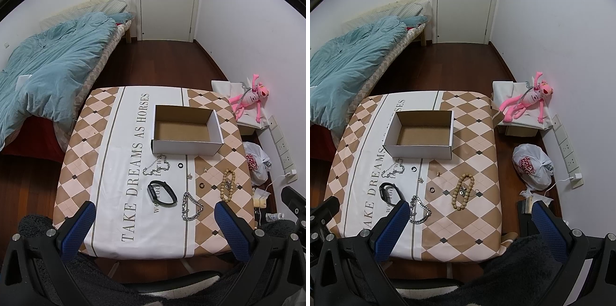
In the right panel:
Guess how far the empty cardboard box at (422, 134) is from the lens. Give it in cm. 44 cm
The pink plush toy at (528, 99) and the black wristband at (389, 193): which one is nearer to the camera? the black wristband
Is the distance from the camera to the spot at pixel (456, 182) greater than the distance to the white plastic bag at (533, 168)? no
hey which is further back, the spot at pixel (585, 225) or the spot at pixel (572, 111) the spot at pixel (572, 111)
Please determine whether the spot at pixel (458, 200) is closer to the camera than the spot at pixel (579, 201). yes
What is the direct line distance between the spot at pixel (572, 111) and the empty cardboard box at (422, 134)? Give it in cm. 73 cm
Distance, the black wristband at (389, 193) to the pink plush toy at (528, 99)? Give it in cm. 91 cm
